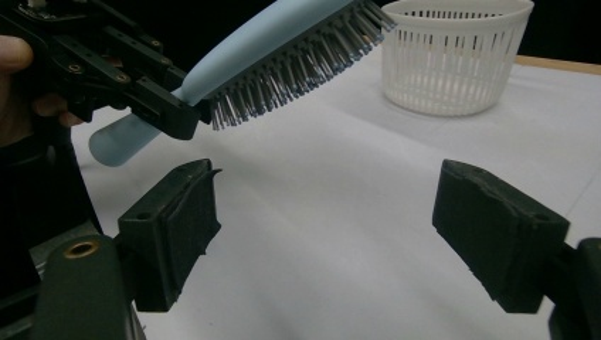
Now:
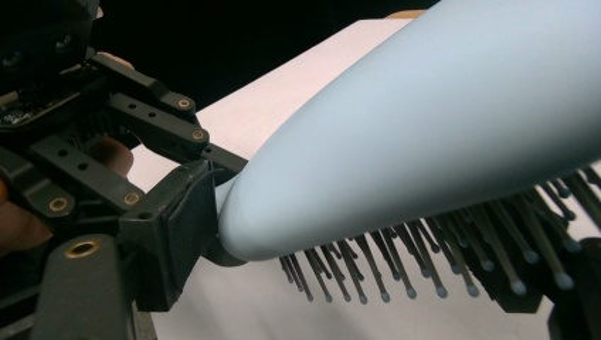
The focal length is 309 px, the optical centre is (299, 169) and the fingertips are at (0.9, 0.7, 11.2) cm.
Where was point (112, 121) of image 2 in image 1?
[103, 42]
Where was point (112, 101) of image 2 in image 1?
[106, 29]
